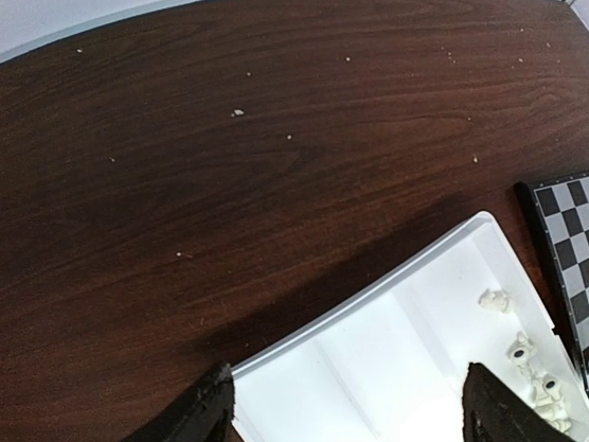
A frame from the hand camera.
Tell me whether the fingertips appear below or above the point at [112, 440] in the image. The fingertips appear above the point at [112, 440] in the image.
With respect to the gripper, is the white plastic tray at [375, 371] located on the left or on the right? right
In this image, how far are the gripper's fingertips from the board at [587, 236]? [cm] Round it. I estimate 39 centimeters.
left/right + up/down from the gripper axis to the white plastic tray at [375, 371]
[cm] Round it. Move 2 centimeters right and 15 centimeters down.
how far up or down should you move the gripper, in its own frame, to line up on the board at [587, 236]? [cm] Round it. The gripper should go 10 centimeters down.
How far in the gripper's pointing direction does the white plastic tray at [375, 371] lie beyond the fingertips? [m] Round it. 0.12 meters in the pointing direction.
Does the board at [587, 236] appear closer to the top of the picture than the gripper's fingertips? Yes.
